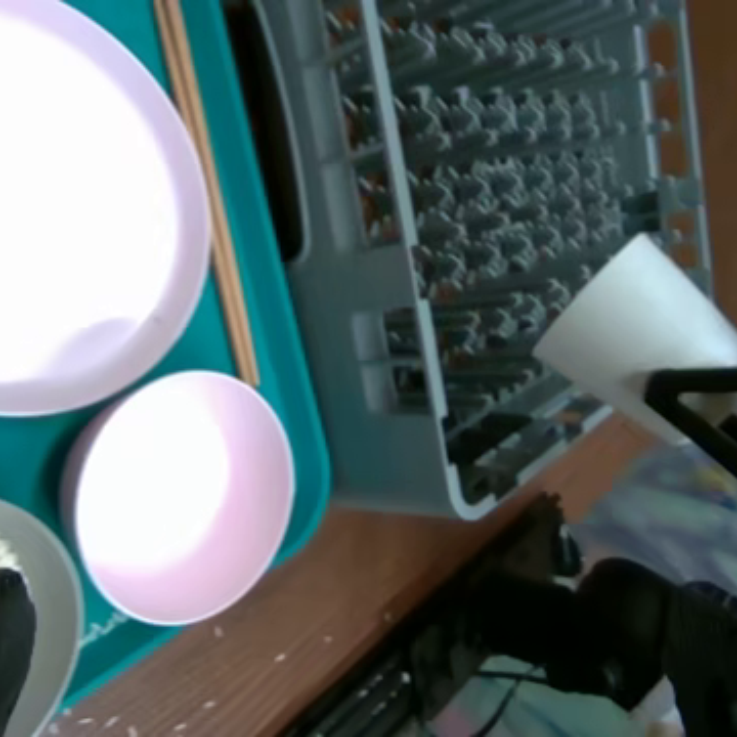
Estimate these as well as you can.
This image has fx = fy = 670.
Query: Estimate the distance from the fingertips to the bowl at (179, 478). In m, please.
Result: 0.274
